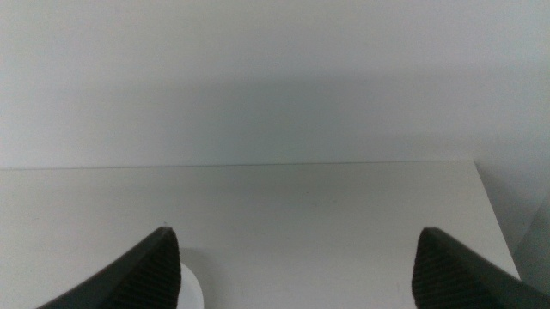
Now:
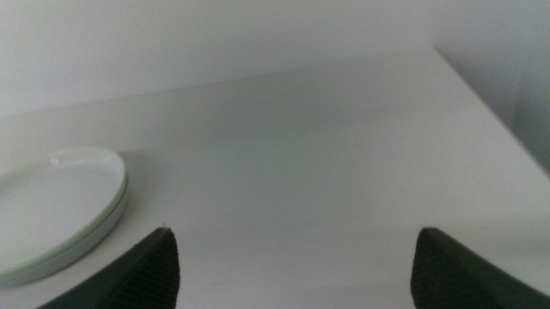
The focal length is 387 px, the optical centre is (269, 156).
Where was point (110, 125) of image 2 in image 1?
[170, 203]
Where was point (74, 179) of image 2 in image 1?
hidden
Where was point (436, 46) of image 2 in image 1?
[473, 163]
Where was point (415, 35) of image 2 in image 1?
[455, 153]
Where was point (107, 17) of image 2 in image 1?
[176, 107]
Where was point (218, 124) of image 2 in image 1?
[270, 227]
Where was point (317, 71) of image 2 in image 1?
[360, 173]
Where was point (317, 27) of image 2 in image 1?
[367, 137]
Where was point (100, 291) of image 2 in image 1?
on the gripper
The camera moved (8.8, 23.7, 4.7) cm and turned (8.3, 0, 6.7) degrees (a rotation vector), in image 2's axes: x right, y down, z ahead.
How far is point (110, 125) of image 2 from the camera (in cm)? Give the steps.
In image 1: (170, 203)
Lens distortion: small
Corrected for the turn = (170, 203) rotated by (-8.3, 0, -6.7) degrees = (177, 273)
Shift in y = 273 - 125 = 148 px
Pixels from centre = 273 - 156 = 117 px
Depth = (focal length × move down - pixels from centre × move ahead) / shift = (387 × 23.7 - 117 × 4.7) / 148 = (9171.9 - 549.9) / 148 = 8622 / 148 = 58.3 cm
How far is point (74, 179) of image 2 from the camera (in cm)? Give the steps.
In image 1: hidden, so can't triangulate
Estimated depth ≈ 46.5 cm
